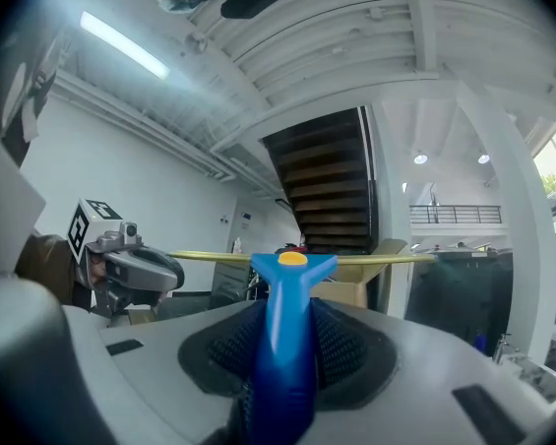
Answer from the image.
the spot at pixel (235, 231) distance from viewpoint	136.1 inches
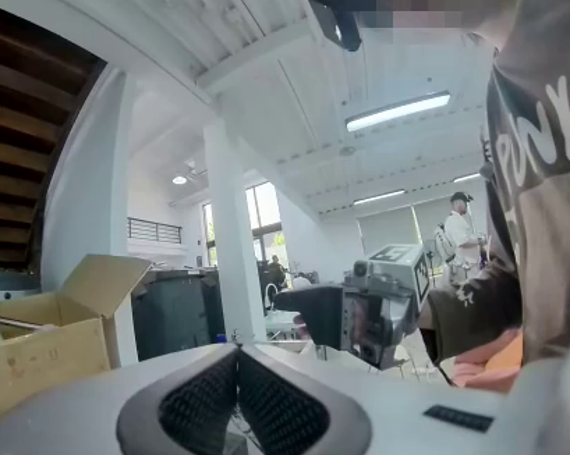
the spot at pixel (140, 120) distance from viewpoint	97.7 inches
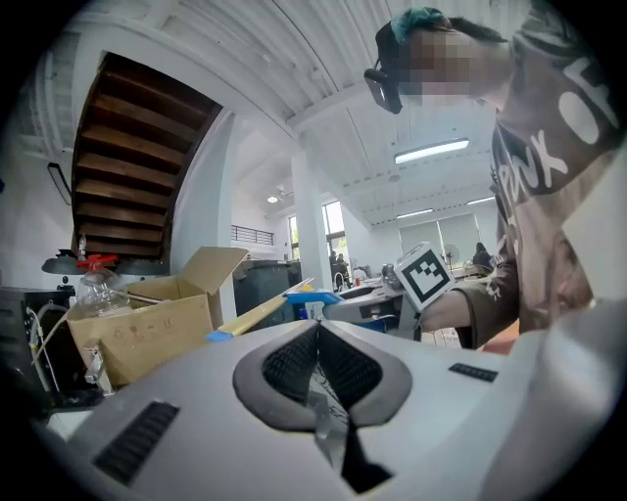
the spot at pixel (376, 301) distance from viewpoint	7.5 inches
